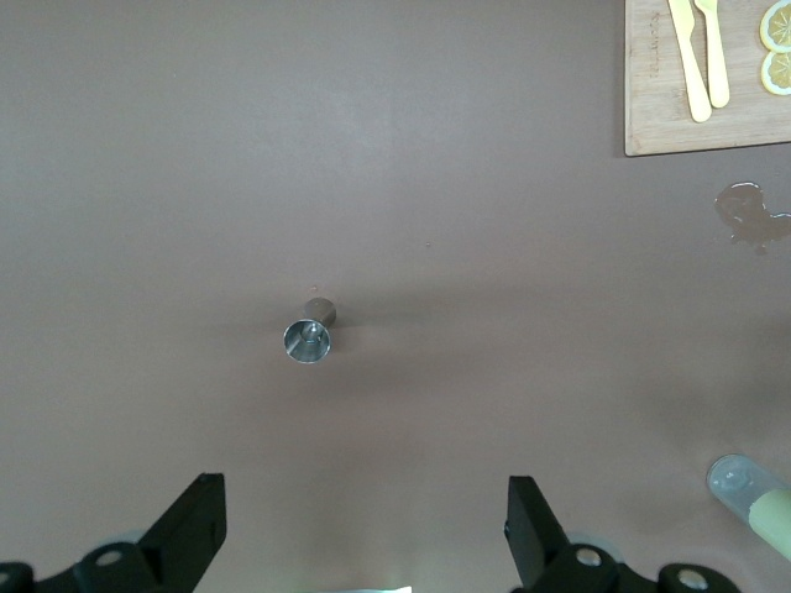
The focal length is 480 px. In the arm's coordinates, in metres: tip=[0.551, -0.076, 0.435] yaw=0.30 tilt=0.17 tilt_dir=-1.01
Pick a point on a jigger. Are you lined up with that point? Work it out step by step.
Jigger: pixel (309, 337)
Where the gripper would land: (375, 264)
Offset right in the image ≈ -0.072 m
Offset up in the image ≈ -0.059 m
Image right, in the arm's axes = (cos(yaw), sin(yaw)) = (cos(0.30), sin(0.30)) = (0.955, 0.296)
Image up, in the arm's axes = (-sin(yaw), cos(yaw)) = (-0.296, 0.955)
Move = offset right · image right + offset up · image up = -0.072 · (0.955, 0.296) + (-0.059) · (-0.296, 0.955) = (-0.051, -0.078) m
New position = tip + move = (0.551, -0.076) + (-0.051, -0.078) = (0.500, -0.154) m
Distance to move = √((-0.051)² + (-0.078)²) = 0.093 m
Lined up (within 0.02 m)? 0.093 ≥ 0.02, so no
